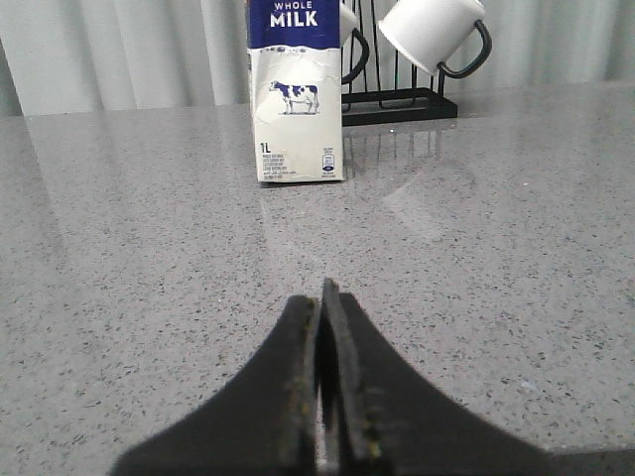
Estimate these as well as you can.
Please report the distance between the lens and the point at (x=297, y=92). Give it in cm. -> 38.8 centimetres.
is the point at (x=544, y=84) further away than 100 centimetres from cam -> Nope.
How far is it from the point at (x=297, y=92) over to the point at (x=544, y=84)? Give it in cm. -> 51.6 centimetres.
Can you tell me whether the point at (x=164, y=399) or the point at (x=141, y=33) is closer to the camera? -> The point at (x=164, y=399).
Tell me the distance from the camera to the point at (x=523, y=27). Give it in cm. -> 74.2 centimetres.
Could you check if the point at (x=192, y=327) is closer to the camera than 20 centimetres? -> Nope.
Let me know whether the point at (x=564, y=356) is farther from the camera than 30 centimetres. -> Nope.
